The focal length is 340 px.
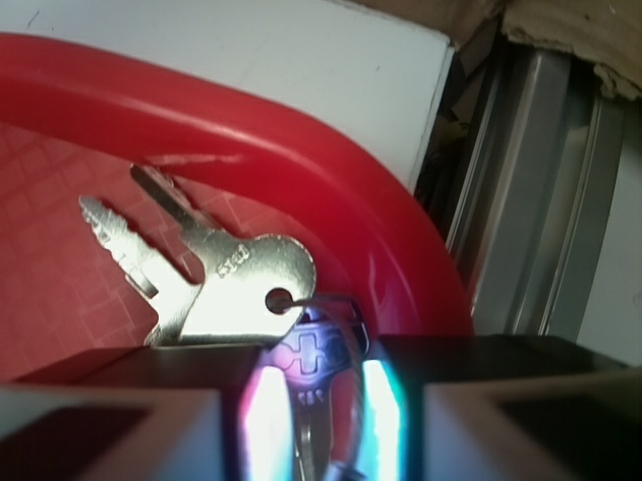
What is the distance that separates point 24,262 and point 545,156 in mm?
125

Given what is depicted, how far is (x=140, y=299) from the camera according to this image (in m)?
0.073

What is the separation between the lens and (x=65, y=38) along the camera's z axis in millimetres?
83

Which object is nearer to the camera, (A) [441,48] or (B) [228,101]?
(B) [228,101]

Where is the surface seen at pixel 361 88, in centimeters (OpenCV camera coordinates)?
(1.1, -3.9, 8.6)

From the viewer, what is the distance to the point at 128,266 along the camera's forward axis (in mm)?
71

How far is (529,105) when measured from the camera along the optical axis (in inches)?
2.94

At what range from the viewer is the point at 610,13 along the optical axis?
7.5 cm

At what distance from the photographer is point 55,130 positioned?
7.4 cm

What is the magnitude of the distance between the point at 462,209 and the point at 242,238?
0.177ft

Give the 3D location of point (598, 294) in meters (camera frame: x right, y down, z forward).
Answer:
(0.089, 0.017, 0.103)

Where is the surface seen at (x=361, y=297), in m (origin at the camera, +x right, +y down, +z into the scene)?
(0.009, 0.012, 0.073)

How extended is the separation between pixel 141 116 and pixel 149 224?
0.93 inches

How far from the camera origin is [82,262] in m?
0.074

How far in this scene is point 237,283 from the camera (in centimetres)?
6.8

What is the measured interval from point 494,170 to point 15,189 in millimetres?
116

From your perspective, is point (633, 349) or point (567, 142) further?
point (633, 349)

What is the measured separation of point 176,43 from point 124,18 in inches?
0.71

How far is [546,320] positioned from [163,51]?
11.4 centimetres

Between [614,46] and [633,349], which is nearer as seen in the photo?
[614,46]

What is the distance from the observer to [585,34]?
0.240ft
